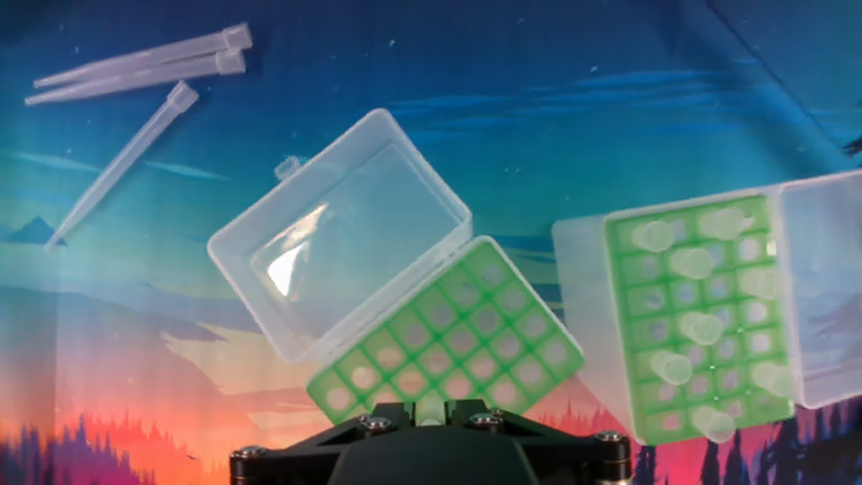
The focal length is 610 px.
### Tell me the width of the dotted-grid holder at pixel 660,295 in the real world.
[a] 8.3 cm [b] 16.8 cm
a

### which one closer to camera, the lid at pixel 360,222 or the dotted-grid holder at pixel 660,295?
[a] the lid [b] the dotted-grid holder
b

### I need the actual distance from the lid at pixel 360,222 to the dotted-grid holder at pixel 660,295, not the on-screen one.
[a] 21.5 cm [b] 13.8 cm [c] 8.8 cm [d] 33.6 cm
a

